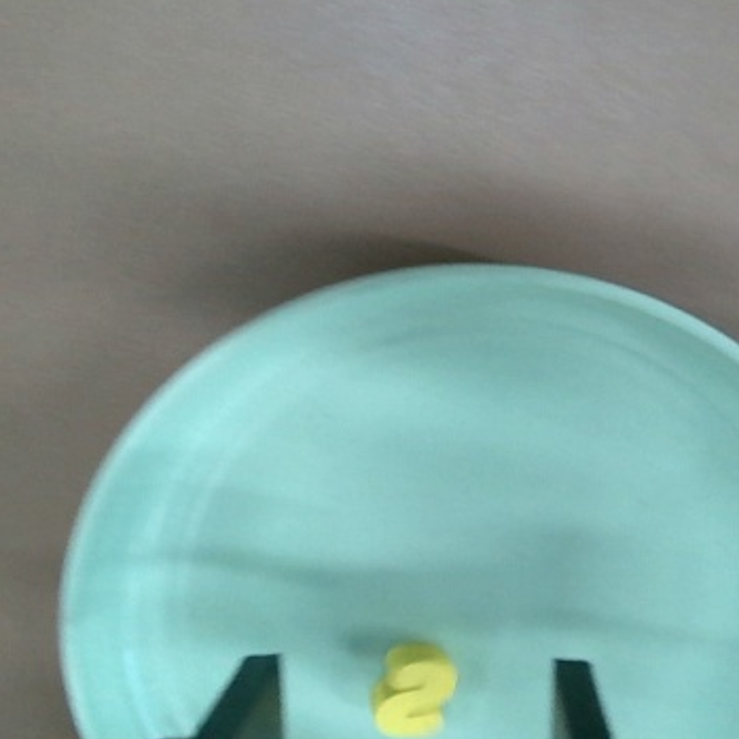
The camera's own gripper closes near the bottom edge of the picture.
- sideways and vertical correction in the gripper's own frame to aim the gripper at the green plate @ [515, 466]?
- Right by 2.1 cm, then up by 4.0 cm.
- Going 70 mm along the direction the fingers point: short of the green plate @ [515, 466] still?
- No.
